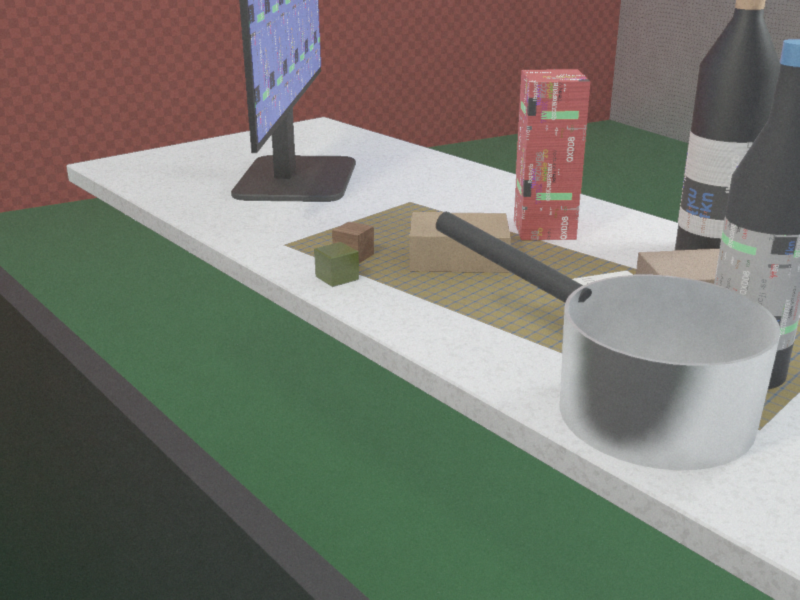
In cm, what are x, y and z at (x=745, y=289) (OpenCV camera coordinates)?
(30.1, -0.9, 76.1)

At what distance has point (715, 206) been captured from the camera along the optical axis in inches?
40.16

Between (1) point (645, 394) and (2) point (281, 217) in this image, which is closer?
(1) point (645, 394)

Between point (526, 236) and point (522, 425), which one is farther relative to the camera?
point (526, 236)

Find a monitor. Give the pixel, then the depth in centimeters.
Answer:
(273, 94), 117.3 centimeters

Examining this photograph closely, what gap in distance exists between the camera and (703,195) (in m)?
1.02

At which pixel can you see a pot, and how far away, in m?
(647, 391), 0.660 m

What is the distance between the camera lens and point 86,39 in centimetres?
330.9

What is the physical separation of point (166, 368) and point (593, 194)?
6.544ft

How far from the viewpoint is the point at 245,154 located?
5.006ft

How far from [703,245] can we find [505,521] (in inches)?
33.13

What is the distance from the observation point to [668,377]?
2.131ft

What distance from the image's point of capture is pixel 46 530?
2.853 ft

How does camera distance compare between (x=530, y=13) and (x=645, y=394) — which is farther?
(x=530, y=13)

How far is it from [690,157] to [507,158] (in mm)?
3057

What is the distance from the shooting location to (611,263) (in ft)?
3.50

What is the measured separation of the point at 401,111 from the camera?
13.409 ft

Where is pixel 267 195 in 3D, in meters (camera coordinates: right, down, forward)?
(-0.195, -0.154, 1.287)

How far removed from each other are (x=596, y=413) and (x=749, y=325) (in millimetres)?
166
